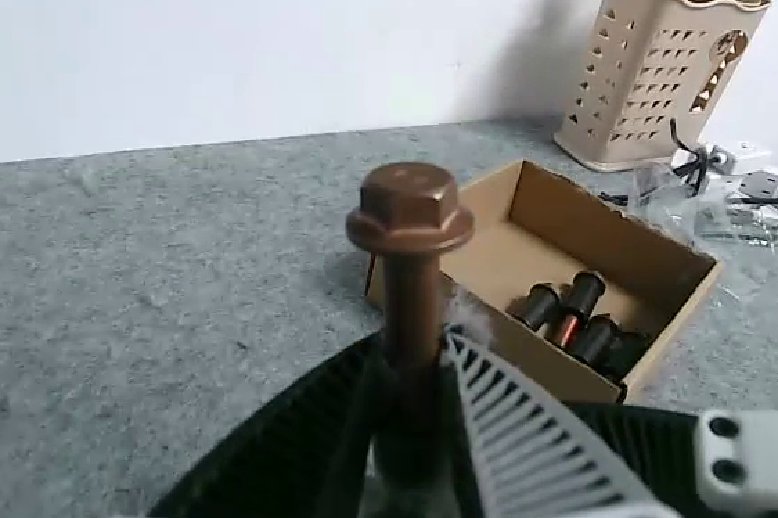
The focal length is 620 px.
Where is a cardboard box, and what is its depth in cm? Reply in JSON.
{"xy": [677, 320], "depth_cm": 30.5}
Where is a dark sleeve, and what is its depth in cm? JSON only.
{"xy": [402, 450], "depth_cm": 12.4}
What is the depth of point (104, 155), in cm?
40.8
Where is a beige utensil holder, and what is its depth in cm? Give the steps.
Location: (667, 56)
Endpoints: (627, 168), (686, 0)
Size in the image = sqrt((686 - 627)**2 + (168 - 0)**2) = 178 px
Physical size ~ 14.5 cm
Distance = focal length * physical size / size in the image = 620 * 14.5 / 178 = 50.5 cm
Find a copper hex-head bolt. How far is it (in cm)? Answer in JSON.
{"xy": [411, 215], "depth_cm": 10.3}
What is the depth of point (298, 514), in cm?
8.4
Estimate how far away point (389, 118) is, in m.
0.542
